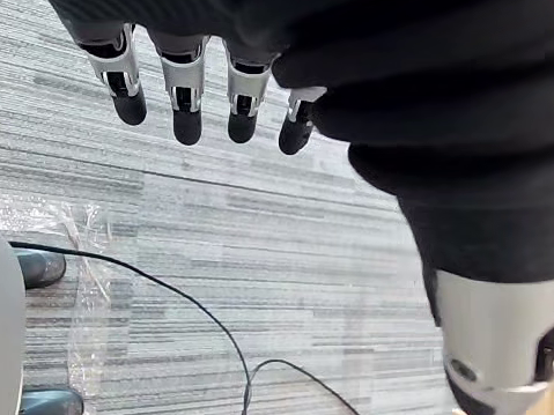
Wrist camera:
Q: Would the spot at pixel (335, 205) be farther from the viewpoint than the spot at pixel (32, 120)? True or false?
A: true
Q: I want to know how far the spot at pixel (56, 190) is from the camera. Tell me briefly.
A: 53.6 cm or so.
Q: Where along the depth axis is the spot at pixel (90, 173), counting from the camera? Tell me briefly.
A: Approximately 56.2 cm.
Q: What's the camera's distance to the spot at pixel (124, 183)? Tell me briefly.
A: I'd estimate 58.7 cm.
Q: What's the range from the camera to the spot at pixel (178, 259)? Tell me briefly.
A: The camera is 62.6 cm from the spot at pixel (178, 259).
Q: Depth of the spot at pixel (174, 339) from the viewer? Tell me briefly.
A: It's roughly 61.6 cm from the lens.
